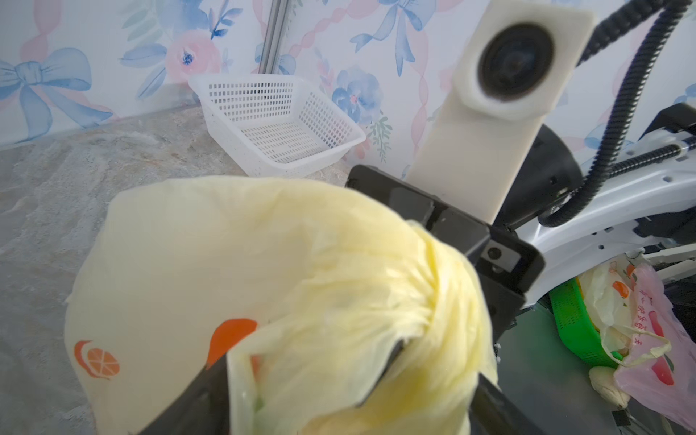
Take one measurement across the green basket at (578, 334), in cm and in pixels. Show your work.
Physical size: about 9.0 cm
Opposite edges: (561, 338), (592, 323)
Apparent size = sqrt((592 - 561)^2 + (338 - 323)^2) = 34 px
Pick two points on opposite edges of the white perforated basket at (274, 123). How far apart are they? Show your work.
Physical size: about 36.8 cm
Opposite edges: (206, 124), (359, 128)
Apparent size = sqrt((359 - 206)^2 + (128 - 124)^2) = 153 px
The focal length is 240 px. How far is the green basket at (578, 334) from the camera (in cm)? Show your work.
Distance from the camera = focal length * physical size / apparent size = 240 * 9.0 / 34 = 63.5 cm
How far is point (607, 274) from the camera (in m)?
0.633
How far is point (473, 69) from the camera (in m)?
0.088
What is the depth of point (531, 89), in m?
0.083
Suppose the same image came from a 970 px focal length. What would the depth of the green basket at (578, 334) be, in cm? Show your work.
Distance from the camera = focal length * physical size / apparent size = 970 * 9.0 / 34 = 256.8 cm
